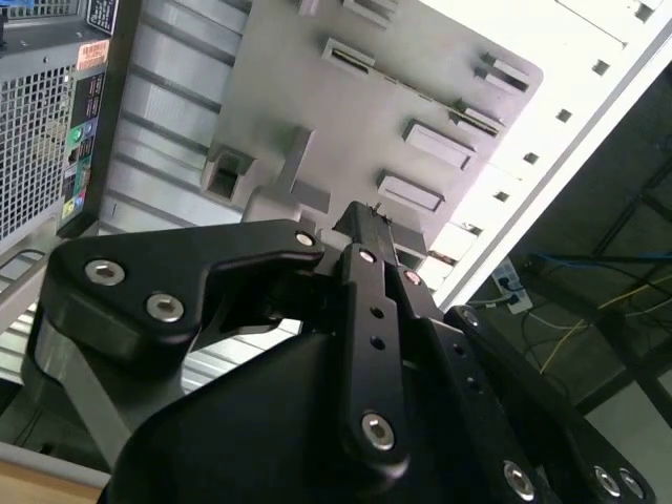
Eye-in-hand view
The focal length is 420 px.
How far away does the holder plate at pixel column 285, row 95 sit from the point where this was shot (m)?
About 0.325 metres.
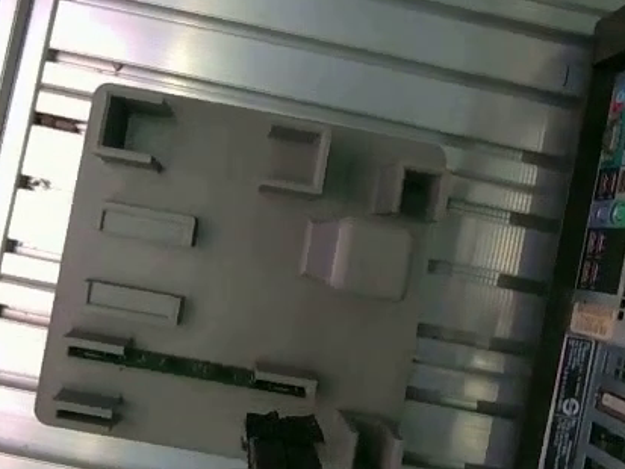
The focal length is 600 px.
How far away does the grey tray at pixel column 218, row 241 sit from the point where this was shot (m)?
About 0.354 metres.
